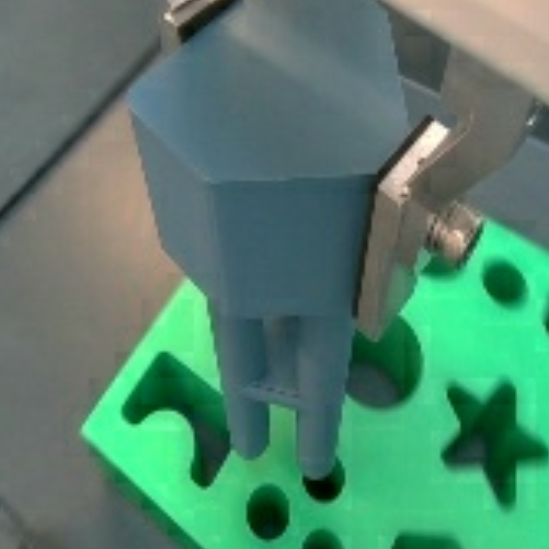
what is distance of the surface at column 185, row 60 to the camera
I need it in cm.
13.7 centimeters
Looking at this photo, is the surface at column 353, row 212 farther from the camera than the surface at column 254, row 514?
no
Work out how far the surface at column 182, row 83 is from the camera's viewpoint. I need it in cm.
13.4 centimeters
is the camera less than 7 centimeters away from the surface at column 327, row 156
no
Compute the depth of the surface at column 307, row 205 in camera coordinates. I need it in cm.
12.1 centimeters
